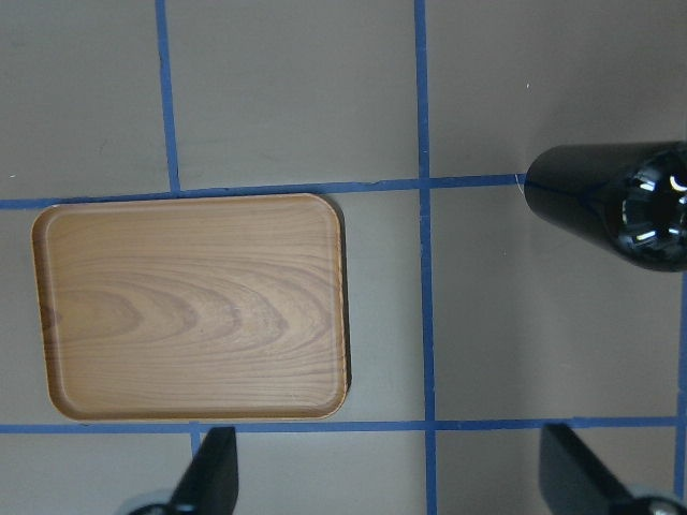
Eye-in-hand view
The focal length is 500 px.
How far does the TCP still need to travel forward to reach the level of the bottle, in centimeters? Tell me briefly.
12.9 cm forward.
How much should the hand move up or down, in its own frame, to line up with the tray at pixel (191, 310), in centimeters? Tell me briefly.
The gripper should go 3.0 cm down.
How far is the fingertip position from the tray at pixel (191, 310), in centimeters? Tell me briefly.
About 38.0 cm.
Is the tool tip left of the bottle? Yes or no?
Yes
